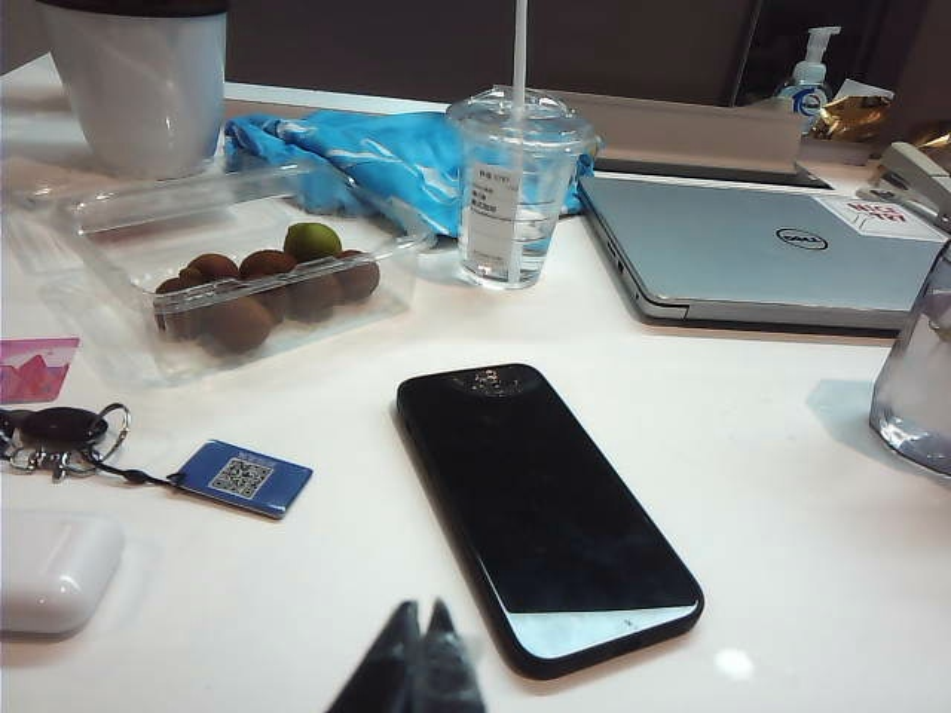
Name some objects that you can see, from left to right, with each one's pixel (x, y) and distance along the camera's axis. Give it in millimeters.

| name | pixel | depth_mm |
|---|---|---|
| pink card | [31, 370] | 333 |
| clear plastic container | [132, 242] | 449 |
| white cup | [143, 80] | 489 |
| brown round fruit | [186, 326] | 316 |
| brown round fruit | [190, 277] | 371 |
| brown round fruit | [211, 266] | 382 |
| blue QR code tag | [220, 471] | 287 |
| brown round fruit | [239, 324] | 336 |
| brown round fruit | [262, 262] | 394 |
| brown round fruit | [312, 299] | 358 |
| brown round fruit | [358, 281] | 375 |
| blue plastic bag | [413, 159] | 560 |
| clear plastic cup | [516, 177] | 411 |
| black smartphone | [569, 572] | 260 |
| silver Dell laptop | [727, 253] | 507 |
| clear glass | [911, 401] | 348 |

